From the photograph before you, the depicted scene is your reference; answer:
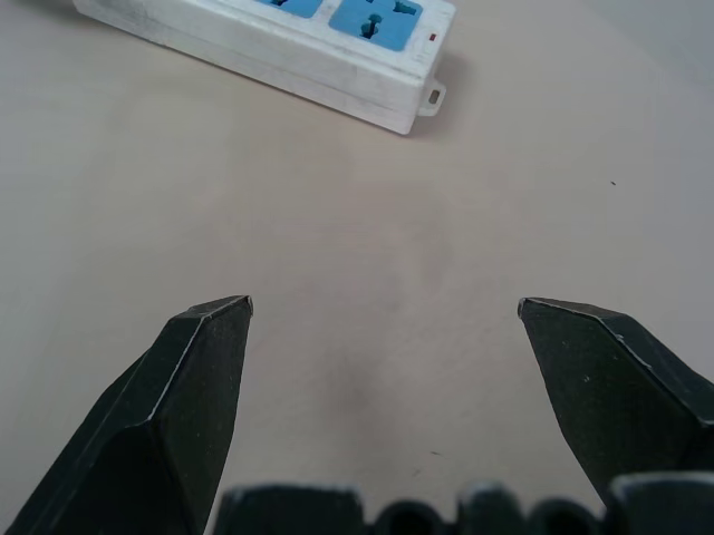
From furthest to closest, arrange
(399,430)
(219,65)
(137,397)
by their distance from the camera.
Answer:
(219,65)
(399,430)
(137,397)

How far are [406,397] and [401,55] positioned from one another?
0.15 metres

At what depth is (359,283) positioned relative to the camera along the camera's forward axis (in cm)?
18.3

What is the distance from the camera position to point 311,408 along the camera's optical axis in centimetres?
15.7

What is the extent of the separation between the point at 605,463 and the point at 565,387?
0.59 inches

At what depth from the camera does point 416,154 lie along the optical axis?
21.8 centimetres

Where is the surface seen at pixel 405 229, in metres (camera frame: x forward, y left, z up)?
(0.198, -0.025, 0.017)

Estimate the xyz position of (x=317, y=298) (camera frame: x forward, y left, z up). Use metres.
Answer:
(0.177, 0.013, -0.012)

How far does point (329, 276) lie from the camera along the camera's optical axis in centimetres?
18.2

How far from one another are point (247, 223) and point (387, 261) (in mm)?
62

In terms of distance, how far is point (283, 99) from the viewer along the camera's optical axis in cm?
21.5

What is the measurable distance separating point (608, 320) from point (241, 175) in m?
0.16

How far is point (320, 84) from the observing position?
0.689 ft

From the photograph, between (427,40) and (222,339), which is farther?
(427,40)

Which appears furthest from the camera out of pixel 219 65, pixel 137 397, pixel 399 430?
pixel 219 65

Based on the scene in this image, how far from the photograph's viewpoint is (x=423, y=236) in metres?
0.20

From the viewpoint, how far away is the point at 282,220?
0.621 ft

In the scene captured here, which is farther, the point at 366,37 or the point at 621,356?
the point at 366,37

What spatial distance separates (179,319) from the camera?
7.6 cm

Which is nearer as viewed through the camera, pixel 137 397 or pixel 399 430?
pixel 137 397

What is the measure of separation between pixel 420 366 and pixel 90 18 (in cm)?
23.0

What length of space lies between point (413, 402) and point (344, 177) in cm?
10.3

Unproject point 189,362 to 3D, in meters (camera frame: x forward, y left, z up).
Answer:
(0.066, 0.024, -0.014)
